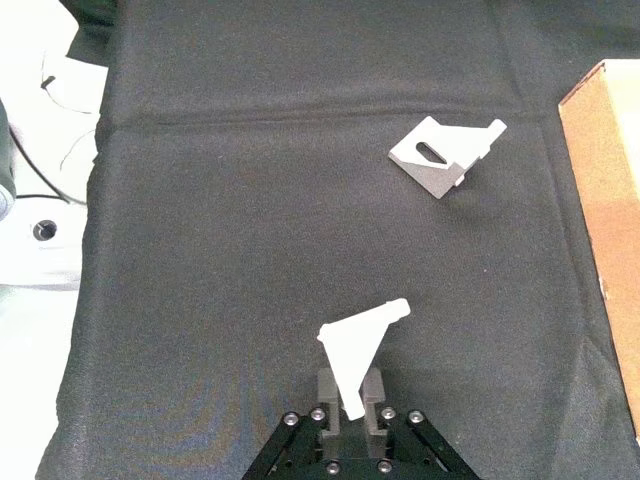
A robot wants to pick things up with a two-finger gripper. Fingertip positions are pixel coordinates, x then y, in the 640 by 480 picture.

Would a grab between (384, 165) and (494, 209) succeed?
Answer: No

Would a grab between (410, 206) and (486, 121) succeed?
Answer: Yes

